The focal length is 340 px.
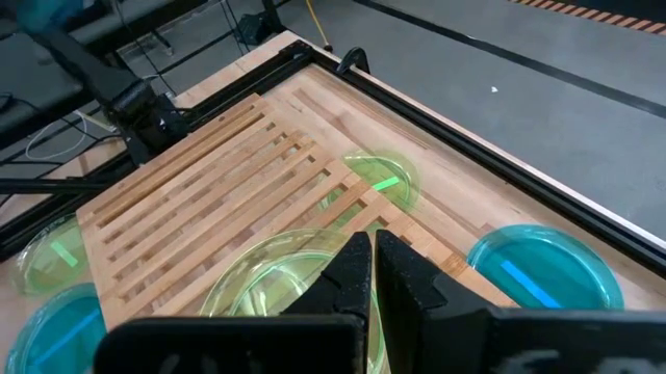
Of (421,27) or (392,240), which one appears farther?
(421,27)

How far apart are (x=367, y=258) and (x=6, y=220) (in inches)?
34.66

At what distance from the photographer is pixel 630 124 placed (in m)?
1.538

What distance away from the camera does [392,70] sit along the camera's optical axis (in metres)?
2.187

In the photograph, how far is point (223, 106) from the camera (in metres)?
0.726

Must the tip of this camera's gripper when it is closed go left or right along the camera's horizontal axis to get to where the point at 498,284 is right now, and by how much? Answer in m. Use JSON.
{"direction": "right", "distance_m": 0.178}

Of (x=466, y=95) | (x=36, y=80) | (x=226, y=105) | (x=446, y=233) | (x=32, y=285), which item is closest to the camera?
(x=446, y=233)

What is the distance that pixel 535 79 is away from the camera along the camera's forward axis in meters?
1.843

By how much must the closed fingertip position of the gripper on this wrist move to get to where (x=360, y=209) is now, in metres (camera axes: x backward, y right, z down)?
(-0.193, 0.008, 0.001)

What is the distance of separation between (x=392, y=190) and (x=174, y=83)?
267.0cm

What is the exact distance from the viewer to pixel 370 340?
23.7 centimetres

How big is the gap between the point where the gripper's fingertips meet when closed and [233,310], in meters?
0.202

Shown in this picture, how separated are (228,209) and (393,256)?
0.277 meters

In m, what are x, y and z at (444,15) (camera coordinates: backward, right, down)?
(-2.444, 0.767, -1.258)

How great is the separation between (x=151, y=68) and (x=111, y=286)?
3091mm

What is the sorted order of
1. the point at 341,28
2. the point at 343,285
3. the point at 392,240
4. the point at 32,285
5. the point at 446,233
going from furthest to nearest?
the point at 341,28 > the point at 32,285 > the point at 446,233 > the point at 392,240 > the point at 343,285

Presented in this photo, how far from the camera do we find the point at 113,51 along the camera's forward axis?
859 millimetres

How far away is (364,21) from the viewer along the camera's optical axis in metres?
2.660

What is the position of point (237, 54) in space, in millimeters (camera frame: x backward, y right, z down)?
(-2697, -814, -1068)

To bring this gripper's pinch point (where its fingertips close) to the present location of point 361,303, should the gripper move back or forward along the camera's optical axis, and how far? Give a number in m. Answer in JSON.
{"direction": "back", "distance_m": 0.047}

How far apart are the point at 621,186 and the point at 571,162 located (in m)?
0.202

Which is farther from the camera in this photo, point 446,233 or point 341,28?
point 341,28

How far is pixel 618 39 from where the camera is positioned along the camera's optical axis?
74.33 inches

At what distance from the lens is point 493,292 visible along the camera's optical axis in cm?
23.7

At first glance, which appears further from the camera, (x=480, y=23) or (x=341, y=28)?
(x=341, y=28)

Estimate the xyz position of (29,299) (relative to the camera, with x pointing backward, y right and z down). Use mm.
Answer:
(-542, -501, 182)

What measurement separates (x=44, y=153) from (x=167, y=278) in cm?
297.7
